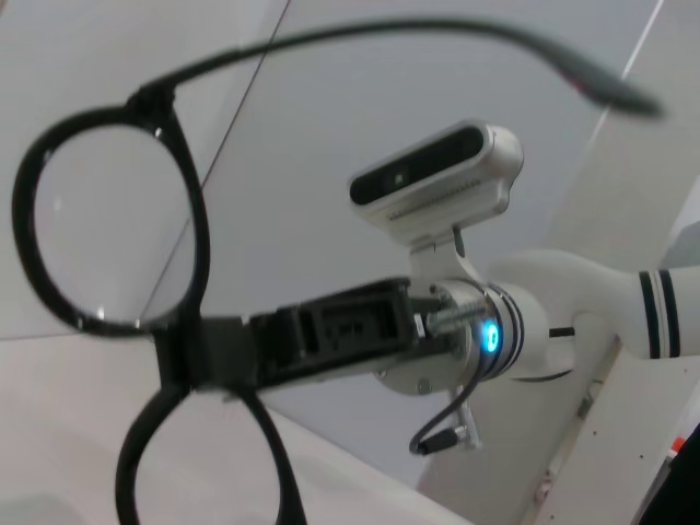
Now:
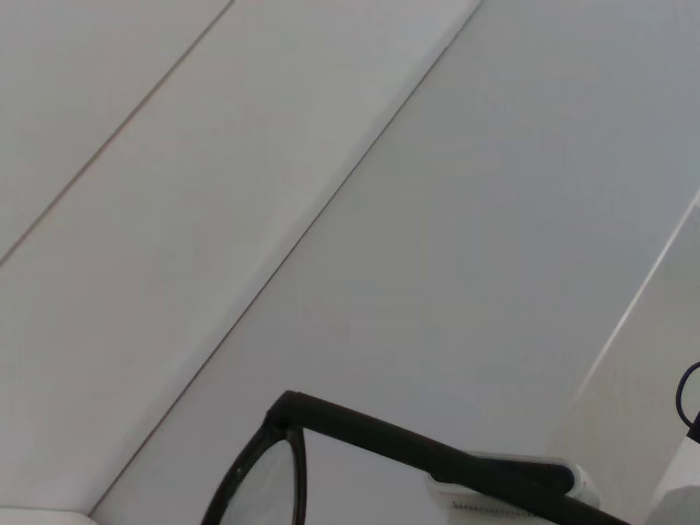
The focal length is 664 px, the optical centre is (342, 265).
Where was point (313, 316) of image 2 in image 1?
[310, 103]
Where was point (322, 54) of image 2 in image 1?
out of view
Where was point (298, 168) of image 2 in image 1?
out of view
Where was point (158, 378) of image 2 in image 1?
[165, 192]
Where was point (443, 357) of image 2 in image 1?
[451, 122]
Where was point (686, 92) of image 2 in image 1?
out of view
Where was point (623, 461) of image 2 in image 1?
[640, 202]
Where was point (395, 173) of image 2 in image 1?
out of view
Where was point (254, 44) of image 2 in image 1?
out of view
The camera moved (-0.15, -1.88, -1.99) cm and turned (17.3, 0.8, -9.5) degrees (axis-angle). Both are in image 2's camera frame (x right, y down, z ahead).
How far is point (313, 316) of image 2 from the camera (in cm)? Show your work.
Same point in image 1: (310, 103)
Lens distortion: small
With the camera's turn undone = (310, 103) rotated by (-17.3, -0.8, 9.5) degrees = (312, 302)
Disparity in y = 302 − 316 = -14 px
Pixels from centre = 302 − 265 = 37 px
Depth = (focal length × move down − pixels from centre × move ahead) / disparity = (664 × (-1.88) − 37 × (-1.99)) / (-14) = (-1248.32 − (-73.63)) / (-14) = -1174.69 / (-14) = 83.9 cm
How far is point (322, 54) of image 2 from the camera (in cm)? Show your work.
Same point in image 1: out of view, so can't triangulate
Depth ≈ 67.2 cm
